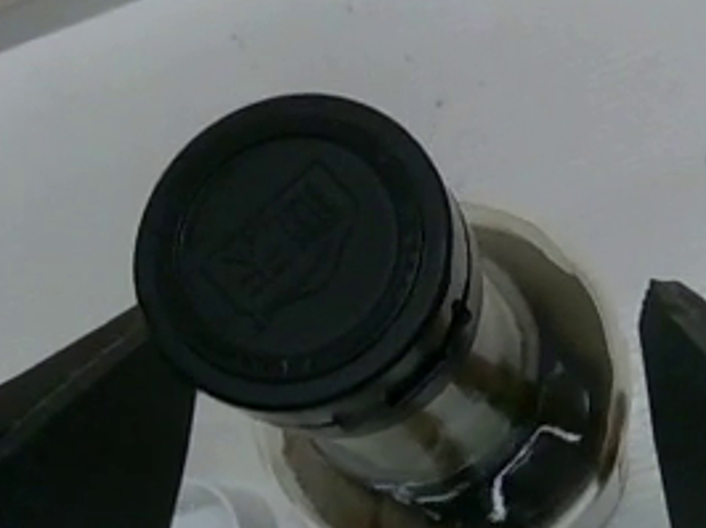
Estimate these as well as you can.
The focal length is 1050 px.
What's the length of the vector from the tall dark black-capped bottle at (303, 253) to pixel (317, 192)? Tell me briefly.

I'd say 6 mm.

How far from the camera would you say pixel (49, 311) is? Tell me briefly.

Looks like 384 mm.

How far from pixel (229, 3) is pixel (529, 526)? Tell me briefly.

Roughly 295 mm.

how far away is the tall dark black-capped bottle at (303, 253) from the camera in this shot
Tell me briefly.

Estimated at 96 mm.

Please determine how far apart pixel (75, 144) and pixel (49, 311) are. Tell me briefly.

64 mm

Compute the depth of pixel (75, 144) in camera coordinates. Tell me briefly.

About 400 mm.

